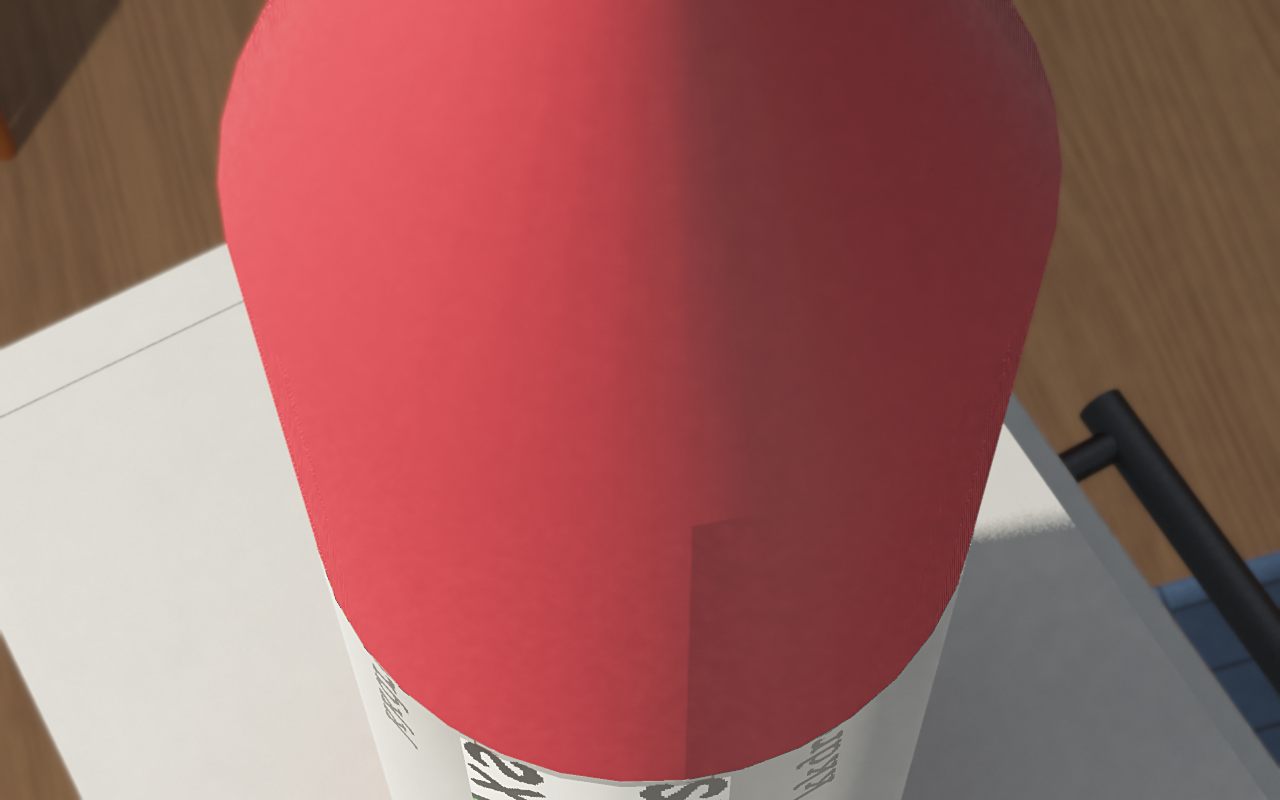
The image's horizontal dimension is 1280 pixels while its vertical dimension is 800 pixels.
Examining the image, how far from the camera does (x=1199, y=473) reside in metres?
1.885

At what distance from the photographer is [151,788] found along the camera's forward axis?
477 mm

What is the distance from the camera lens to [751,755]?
313mm

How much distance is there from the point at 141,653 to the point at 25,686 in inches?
54.27

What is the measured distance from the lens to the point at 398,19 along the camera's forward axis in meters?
0.228

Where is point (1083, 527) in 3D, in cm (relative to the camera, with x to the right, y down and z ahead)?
(9.0, 2.6, 51.7)

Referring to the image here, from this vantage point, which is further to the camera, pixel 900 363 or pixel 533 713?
pixel 533 713

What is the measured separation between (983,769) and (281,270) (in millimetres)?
260

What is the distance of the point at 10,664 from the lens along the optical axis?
5.981ft

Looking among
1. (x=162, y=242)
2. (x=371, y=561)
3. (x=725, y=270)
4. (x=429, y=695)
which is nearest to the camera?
(x=725, y=270)

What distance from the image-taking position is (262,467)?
1.663ft

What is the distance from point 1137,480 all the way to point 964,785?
11.2 cm

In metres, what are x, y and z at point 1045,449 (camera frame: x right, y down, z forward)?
(0.084, 0.010, 0.525)

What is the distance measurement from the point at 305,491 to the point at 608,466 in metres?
0.065

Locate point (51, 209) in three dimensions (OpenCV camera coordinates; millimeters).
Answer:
(-461, -149, 1994)

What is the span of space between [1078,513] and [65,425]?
0.674 feet

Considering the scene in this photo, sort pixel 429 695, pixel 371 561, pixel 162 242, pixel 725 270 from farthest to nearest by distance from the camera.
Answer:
1. pixel 162 242
2. pixel 429 695
3. pixel 371 561
4. pixel 725 270

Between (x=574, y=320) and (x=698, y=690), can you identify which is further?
(x=698, y=690)

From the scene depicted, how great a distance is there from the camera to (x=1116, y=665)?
487 mm

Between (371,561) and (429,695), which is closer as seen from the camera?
(371,561)

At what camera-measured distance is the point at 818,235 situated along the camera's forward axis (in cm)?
23.2

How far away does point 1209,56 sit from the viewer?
6.731 ft

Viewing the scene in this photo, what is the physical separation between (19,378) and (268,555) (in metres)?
0.066
